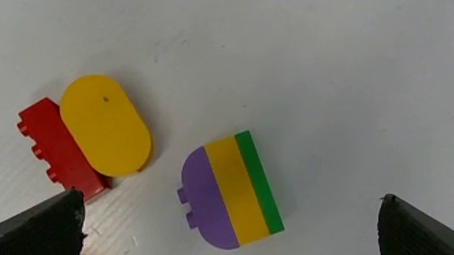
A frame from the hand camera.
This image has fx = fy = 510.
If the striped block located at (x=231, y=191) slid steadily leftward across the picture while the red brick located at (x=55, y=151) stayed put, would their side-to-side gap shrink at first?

Yes.

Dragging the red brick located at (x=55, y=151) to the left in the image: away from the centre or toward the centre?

Away from the centre.

